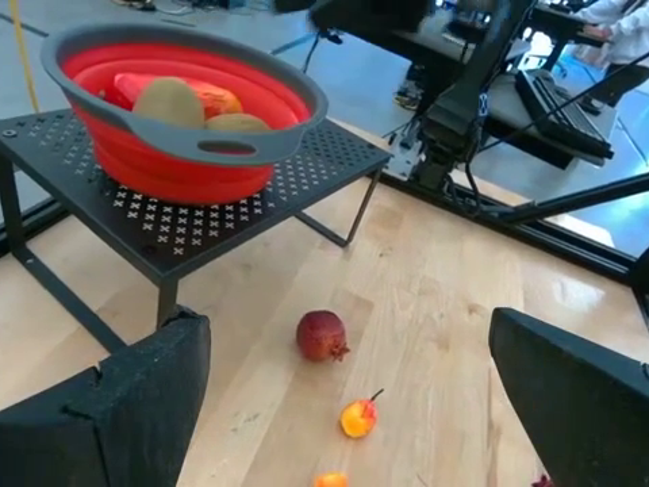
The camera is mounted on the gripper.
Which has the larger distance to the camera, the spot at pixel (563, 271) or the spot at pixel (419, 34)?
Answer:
the spot at pixel (419, 34)
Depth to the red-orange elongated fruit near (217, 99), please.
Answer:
35.4 centimeters
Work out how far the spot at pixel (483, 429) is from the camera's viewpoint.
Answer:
41.1 centimeters
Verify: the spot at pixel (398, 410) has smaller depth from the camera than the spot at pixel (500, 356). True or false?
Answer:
false
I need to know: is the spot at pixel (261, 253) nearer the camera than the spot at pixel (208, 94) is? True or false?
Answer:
false
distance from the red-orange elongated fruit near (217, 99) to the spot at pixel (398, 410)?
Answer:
31.5 centimeters
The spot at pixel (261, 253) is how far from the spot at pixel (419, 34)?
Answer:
83.5 centimeters
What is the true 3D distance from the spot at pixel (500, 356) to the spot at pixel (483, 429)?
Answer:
35.8 centimeters
